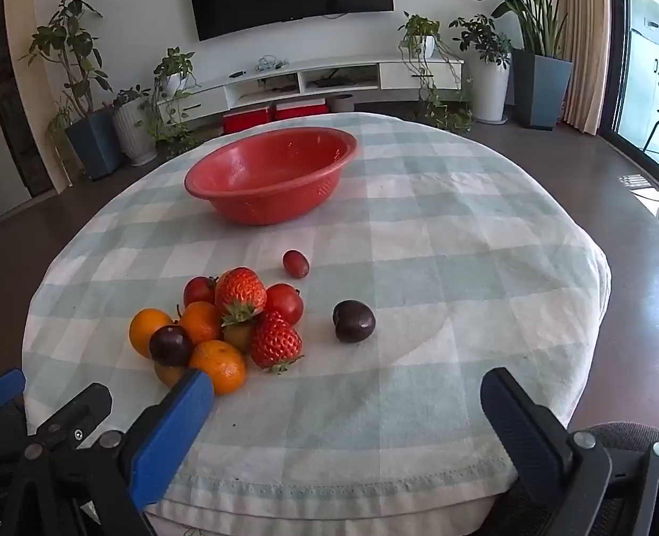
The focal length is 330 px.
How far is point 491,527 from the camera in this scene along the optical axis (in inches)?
4.11

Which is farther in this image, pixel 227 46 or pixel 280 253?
pixel 227 46

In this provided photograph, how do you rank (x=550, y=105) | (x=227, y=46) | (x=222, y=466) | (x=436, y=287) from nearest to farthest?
(x=222, y=466)
(x=436, y=287)
(x=550, y=105)
(x=227, y=46)

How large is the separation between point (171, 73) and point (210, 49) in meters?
0.343

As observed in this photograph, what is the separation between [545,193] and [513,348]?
0.247 meters

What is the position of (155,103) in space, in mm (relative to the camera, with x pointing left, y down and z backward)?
(1216, -1142, -1825)

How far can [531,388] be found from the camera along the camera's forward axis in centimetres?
16.9

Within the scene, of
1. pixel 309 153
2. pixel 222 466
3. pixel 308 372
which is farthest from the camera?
pixel 309 153

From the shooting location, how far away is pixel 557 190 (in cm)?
120.6

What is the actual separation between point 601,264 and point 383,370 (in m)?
0.278

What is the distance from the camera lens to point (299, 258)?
0.273 meters

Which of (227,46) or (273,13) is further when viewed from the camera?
(227,46)

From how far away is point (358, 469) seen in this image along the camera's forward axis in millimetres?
151

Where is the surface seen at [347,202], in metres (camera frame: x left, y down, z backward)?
(-0.020, -0.072, -0.355)

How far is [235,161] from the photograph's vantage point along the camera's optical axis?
1.323 ft

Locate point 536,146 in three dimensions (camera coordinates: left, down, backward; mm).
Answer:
(-1220, -739, -1562)

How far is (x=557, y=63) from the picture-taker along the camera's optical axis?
1.382m

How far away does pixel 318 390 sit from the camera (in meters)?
0.196

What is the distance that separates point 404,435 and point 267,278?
0.571 feet

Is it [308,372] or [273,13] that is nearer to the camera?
[308,372]

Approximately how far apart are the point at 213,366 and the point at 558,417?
219 millimetres

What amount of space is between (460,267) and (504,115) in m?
2.250

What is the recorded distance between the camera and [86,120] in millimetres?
1743
